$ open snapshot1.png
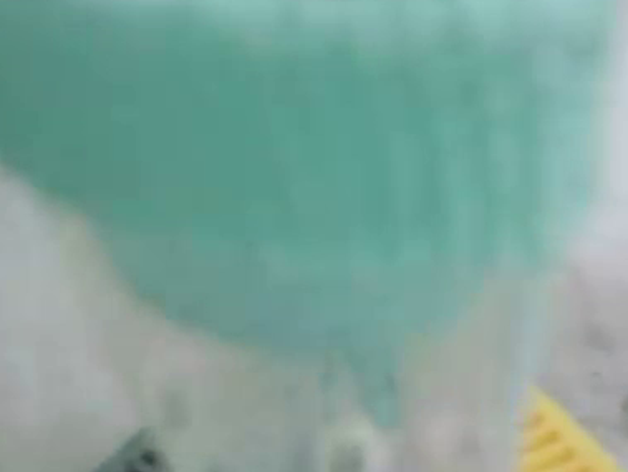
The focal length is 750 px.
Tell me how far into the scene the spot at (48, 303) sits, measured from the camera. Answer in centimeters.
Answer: About 27.2 cm
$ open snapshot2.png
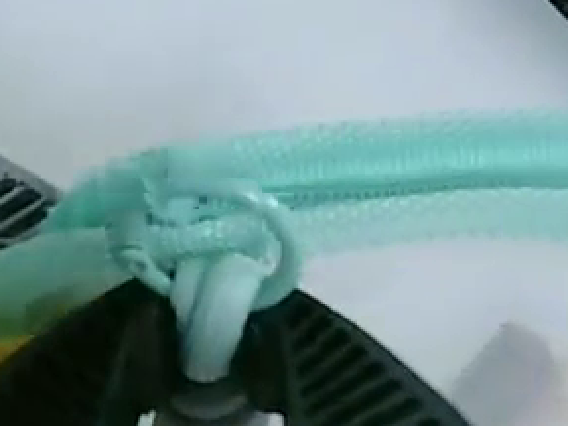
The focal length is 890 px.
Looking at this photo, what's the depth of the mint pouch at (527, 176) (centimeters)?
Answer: About 12.2 cm
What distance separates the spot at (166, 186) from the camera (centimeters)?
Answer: About 12.2 cm
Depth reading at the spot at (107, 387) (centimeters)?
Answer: About 10.6 cm
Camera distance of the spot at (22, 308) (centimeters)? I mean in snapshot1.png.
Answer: About 27.0 cm
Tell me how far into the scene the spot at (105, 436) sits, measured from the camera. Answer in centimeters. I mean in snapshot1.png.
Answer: About 24.4 cm
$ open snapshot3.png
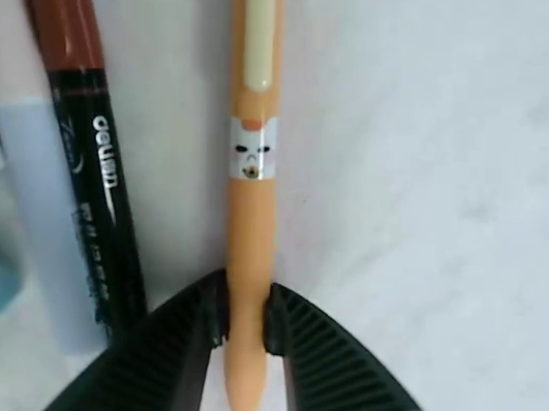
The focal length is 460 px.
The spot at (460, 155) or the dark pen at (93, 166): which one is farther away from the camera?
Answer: The spot at (460, 155)
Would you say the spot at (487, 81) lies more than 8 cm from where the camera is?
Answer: Yep
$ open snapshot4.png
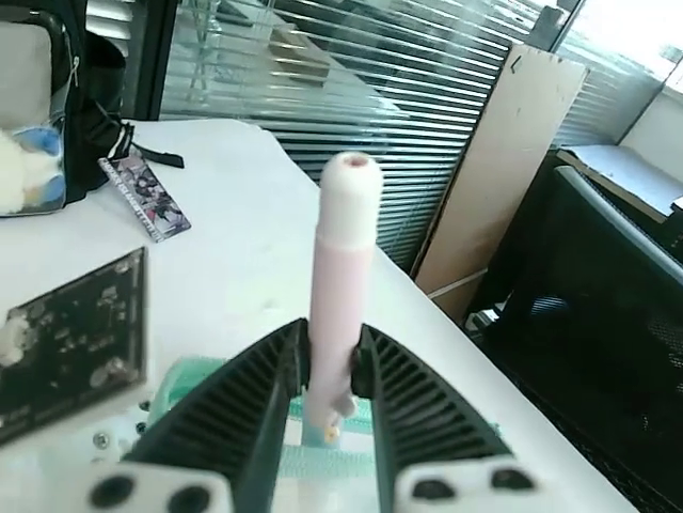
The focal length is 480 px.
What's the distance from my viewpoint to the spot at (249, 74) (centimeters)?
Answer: About 71.8 cm
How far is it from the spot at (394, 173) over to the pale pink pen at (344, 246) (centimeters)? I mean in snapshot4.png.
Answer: About 101.1 cm
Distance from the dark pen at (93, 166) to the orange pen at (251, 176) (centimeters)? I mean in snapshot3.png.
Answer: About 4.1 cm
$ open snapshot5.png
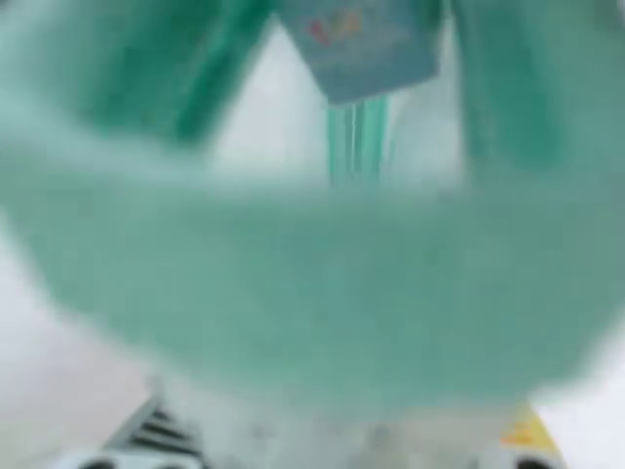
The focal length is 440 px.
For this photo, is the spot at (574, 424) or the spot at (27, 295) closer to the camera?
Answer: The spot at (574, 424)
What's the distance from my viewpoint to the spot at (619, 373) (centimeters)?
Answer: About 22.5 cm
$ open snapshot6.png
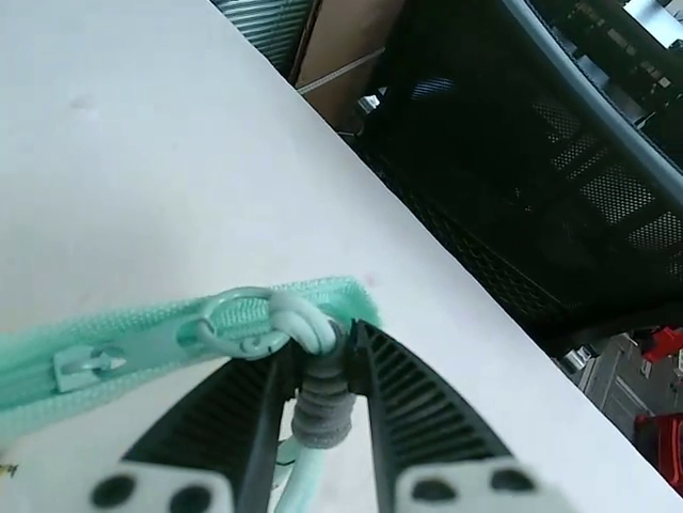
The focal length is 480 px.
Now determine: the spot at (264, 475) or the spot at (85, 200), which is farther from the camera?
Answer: The spot at (85, 200)
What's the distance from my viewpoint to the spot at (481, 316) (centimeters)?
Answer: About 46.7 cm
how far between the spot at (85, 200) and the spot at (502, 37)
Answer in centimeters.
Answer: About 36.3 cm
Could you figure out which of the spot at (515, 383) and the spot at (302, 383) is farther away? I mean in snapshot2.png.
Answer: The spot at (515, 383)
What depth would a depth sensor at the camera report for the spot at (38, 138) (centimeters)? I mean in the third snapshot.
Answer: About 11.5 cm
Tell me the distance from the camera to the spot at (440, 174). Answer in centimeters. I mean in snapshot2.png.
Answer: About 11.9 cm
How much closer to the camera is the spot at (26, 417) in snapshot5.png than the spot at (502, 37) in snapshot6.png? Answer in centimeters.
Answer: 20.0 cm
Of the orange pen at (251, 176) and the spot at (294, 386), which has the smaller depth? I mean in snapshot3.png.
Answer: The spot at (294, 386)
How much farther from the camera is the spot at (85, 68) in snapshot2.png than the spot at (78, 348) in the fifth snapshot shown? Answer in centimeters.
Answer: 13.1 cm
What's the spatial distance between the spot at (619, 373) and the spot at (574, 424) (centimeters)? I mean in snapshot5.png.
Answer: About 4.1 cm
